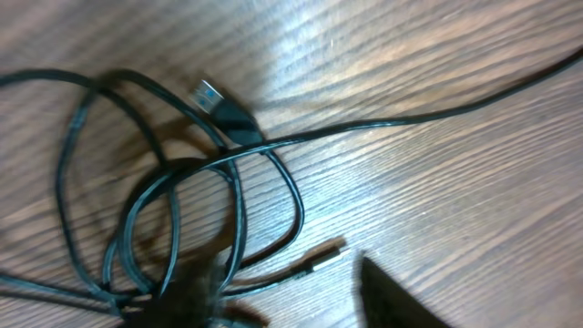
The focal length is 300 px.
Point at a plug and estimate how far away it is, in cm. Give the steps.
Location: (231, 118)
Endpoints: (199, 87), (255, 143)
Apparent span = sqrt((255 - 199)^2 + (143 - 87)^2) = 79 px
Actual span ≈ 4.1 cm
Distance from the camera = focal length * actual span / apparent span = 300 * 4.1 / 79 = 15.6 cm
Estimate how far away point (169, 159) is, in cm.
15.8
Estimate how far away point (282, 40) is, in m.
0.147
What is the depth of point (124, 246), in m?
0.164
